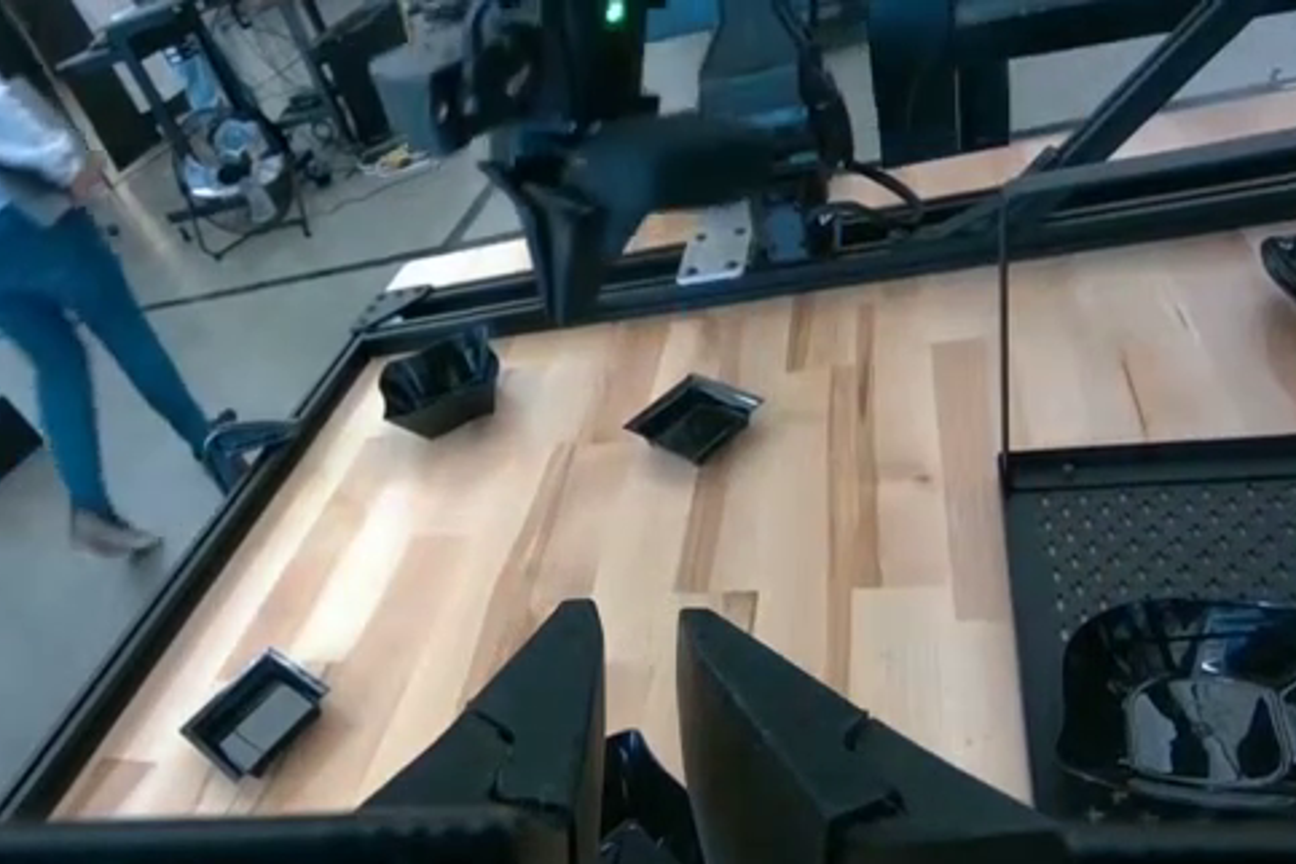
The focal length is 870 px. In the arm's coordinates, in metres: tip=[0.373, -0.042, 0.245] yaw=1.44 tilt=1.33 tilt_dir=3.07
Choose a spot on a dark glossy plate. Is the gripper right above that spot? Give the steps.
Dark glossy plate: at (1222, 698)
Going straight down, the gripper lands: below the image
Error right in the image ≈ 0.181 m
Error up in the image ≈ 0.135 m
Image right, in the arm's axes = (cos(yaw), sin(yaw)) = (cos(1.44), sin(1.44)) = (0.130, 0.991)
Image up, in the arm's axes = (-sin(yaw), cos(yaw)) = (-0.991, 0.130)
Move = error right × image right + error up × image up = 0.181 × (0.130, 0.991) + 0.135 × (-0.991, 0.130) = (-0.110, 0.197) m
New position = tip + move = (0.373, -0.042) + (-0.110, 0.197) = (0.263, 0.155) m
Distance to move = √((-0.110)² + 0.197²) = 0.226 m
Lined up (within 0.02 m)? 0.226 ≥ 0.02, so no
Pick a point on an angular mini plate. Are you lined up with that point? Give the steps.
Angular mini plate: at (693, 419)
Going straight down, the gripper lands: below the image
Error right in the image ≈ 0.019 m
Error up in the image ≈ 0.383 m
Image right, in the arm's axes = (cos(yaw), sin(yaw)) = (cos(1.44), sin(1.44)) = (0.130, 0.991)
Image up, in the arm's axes = (-sin(yaw), cos(yaw)) = (-0.991, 0.130)
Move = error right × image right + error up × image up = 0.019 × (0.130, 0.991) + 0.383 × (-0.991, 0.130) = (-0.377, 0.069) m
New position = tip + move = (0.373, -0.042) + (-0.377, 0.069) = (-0.004, 0.027) m
Distance to move = √((-0.377)² + 0.069²) = 0.383 m
Lined up (within 0.02 m)? 0.383 ≥ 0.02, so no
